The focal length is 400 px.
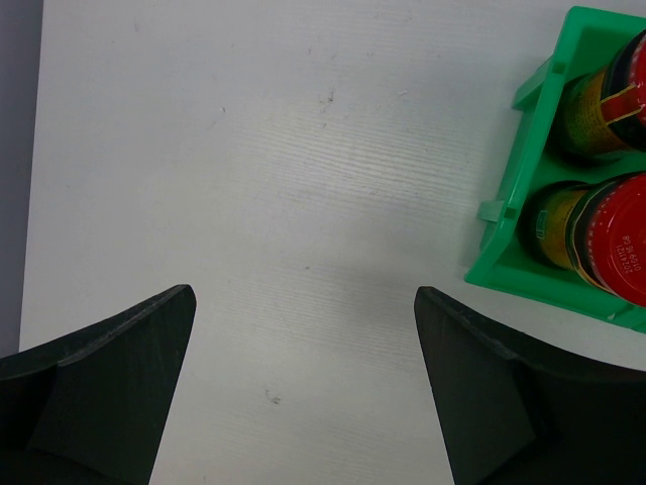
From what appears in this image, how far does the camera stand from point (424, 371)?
1.119 feet

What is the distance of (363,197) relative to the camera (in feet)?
1.10

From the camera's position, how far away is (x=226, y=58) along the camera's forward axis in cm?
34.4

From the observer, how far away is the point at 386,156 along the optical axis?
1.078 ft

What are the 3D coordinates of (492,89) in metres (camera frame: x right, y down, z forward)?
(0.136, -0.125, 0.308)

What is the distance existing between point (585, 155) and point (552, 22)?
0.379 ft

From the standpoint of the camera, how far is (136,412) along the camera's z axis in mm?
104

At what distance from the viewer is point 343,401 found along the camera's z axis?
1.173 feet

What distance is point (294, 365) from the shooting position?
14.28 inches

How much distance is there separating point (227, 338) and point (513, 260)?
25.6 centimetres

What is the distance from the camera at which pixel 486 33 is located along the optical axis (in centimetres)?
30.5

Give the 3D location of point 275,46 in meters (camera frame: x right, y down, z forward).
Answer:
(-0.038, -0.172, 0.336)

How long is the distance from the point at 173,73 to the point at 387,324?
296 millimetres

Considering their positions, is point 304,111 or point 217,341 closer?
point 304,111

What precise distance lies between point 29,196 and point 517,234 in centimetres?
46.5

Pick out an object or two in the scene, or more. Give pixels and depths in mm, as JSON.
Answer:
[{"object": "rack", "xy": [525, 163], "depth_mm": 237}]

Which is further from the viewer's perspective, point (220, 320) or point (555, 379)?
point (220, 320)

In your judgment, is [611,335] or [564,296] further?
[611,335]
